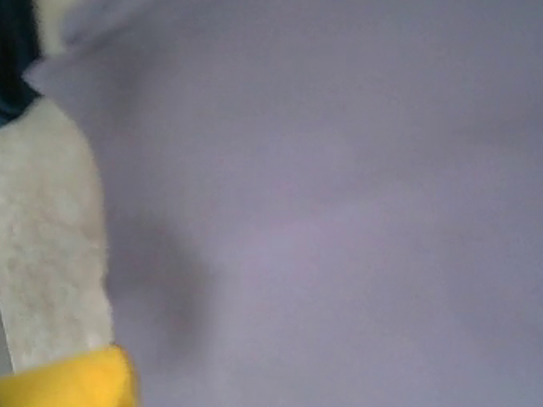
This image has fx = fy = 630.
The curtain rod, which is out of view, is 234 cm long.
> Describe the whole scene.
A smooth lavender-grey surface that looks like fabric fills most of the blurry view. On the left is a strip of mottled beige surface, with a dark object at the top left corner. A bright yellow object pokes in at the bottom left.
> How far apart, point to point, are point 406,294 and the point near 455,207 in cm?
3.3
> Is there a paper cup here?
No, none is visible.
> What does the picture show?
A blurry close-up of a lavender-grey, cloth-like surface, with a beige mottled surface, something yellow and something dark along the left edge.
> Would you say point 88,109 or the point near 455,207 is farther from the camera?
point 88,109
> For this image, determine the depth of point 165,329. In cm, please.
32.1
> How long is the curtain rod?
The curtain rod is 234 cm long.
